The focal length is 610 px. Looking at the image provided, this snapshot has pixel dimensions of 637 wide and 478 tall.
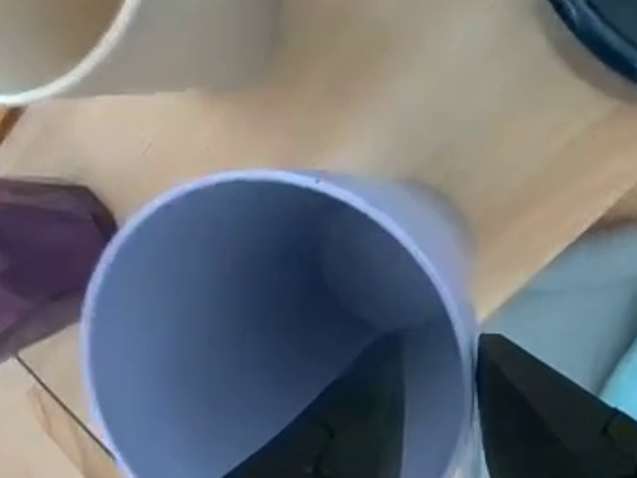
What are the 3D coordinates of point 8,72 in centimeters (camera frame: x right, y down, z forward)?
(-7.7, -4.2, 16.4)

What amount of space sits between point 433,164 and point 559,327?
94 millimetres

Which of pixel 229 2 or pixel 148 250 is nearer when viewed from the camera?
pixel 148 250

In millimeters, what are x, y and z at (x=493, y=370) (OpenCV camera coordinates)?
(27, 20, 92)

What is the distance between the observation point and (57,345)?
0.292 meters

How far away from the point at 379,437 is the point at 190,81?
5.82 inches

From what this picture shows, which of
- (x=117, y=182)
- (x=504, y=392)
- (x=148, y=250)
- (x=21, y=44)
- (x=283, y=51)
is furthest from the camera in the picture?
(x=117, y=182)

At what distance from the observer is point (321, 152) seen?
0.239 meters

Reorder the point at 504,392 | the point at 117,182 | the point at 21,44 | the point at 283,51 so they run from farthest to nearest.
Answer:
1. the point at 117,182
2. the point at 283,51
3. the point at 21,44
4. the point at 504,392

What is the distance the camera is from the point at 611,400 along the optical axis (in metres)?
0.244

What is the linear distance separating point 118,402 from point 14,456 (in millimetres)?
299

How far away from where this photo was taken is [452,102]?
220 millimetres

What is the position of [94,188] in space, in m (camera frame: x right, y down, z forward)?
(-0.095, -0.022, 0.274)

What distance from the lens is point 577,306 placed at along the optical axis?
24.9cm

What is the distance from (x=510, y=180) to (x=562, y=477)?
163 millimetres

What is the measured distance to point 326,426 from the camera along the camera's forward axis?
0.232 feet

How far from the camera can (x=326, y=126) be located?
0.776 ft

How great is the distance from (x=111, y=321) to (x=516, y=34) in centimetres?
16.6

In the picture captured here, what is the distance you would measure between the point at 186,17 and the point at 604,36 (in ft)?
0.325

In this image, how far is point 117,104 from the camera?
0.870 feet

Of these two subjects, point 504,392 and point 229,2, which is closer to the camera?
point 504,392

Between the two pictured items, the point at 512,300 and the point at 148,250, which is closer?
the point at 148,250

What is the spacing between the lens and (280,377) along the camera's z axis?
6.63 inches
